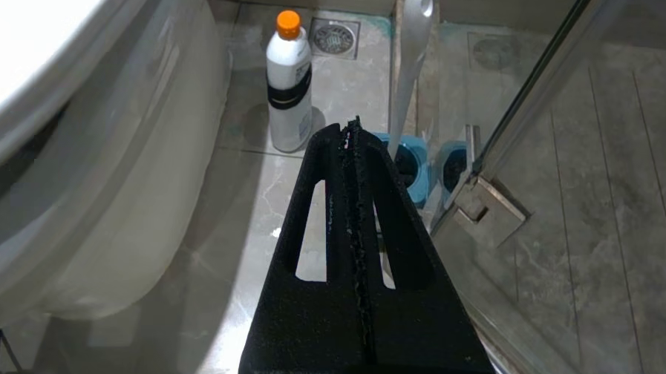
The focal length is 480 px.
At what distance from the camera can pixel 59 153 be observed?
345mm

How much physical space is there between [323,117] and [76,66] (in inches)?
21.74

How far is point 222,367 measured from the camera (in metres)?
0.67

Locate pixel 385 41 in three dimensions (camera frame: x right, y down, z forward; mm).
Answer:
(104, -296, 963)

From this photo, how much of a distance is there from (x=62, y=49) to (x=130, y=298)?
0.47m

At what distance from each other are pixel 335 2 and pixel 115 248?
0.66 m

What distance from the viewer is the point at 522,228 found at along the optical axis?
439 millimetres

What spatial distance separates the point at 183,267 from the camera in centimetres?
72.5

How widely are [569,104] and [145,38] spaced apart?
1.126 ft

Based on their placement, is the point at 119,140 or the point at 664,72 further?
the point at 119,140

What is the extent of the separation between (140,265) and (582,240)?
558 mm

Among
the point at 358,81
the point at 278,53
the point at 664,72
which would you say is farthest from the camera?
the point at 358,81

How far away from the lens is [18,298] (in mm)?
354

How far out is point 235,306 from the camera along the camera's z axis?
2.322ft

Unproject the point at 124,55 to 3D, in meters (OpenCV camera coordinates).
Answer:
(-0.182, -0.115, 0.396)

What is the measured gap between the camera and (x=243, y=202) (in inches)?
30.62

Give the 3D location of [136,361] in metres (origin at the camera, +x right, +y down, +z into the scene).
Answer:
(-0.282, 0.249, 0.668)

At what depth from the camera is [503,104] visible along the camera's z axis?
1.290 ft

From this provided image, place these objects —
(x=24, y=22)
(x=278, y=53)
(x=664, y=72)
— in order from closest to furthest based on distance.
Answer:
(x=664, y=72)
(x=24, y=22)
(x=278, y=53)

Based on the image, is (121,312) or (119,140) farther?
(121,312)

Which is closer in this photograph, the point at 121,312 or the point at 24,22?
the point at 24,22

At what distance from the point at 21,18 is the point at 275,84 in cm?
35.6

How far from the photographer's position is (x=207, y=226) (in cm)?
75.5
